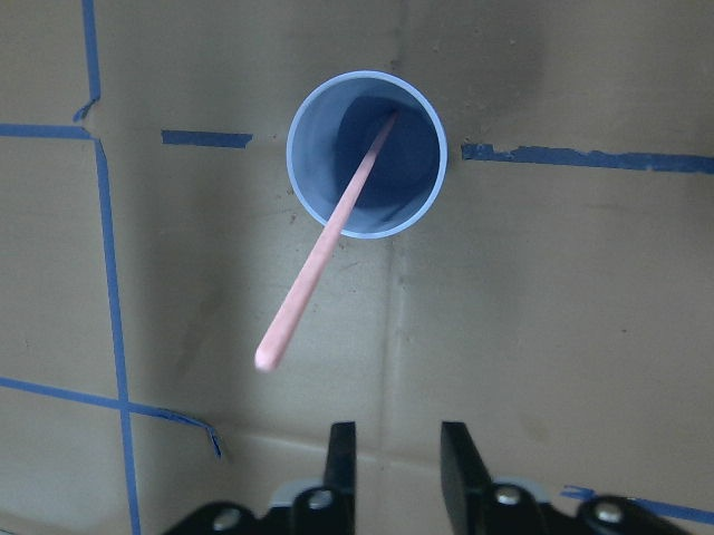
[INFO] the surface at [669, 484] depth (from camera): 35.7 centimeters.
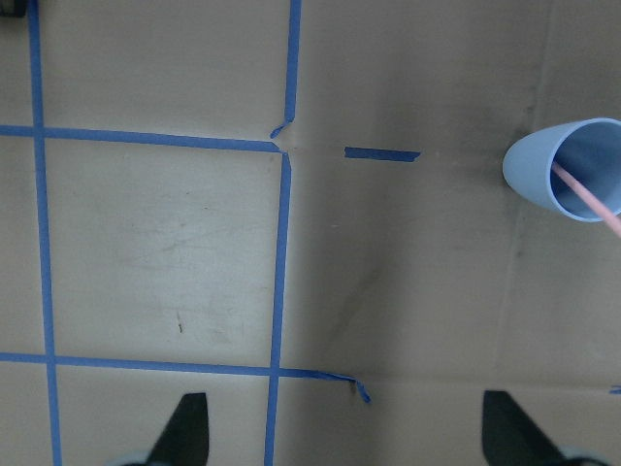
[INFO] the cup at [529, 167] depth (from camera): 37.3 centimeters.
